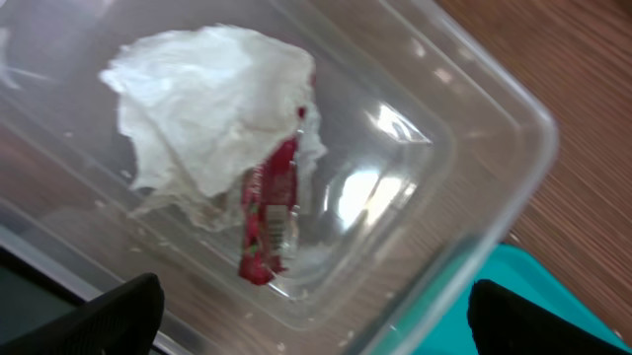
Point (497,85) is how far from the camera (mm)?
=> 248
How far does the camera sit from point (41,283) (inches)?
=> 8.9
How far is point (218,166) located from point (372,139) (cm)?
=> 11.4
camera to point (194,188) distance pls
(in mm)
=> 197
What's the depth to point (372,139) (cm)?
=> 23.9
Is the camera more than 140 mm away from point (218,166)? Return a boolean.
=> True
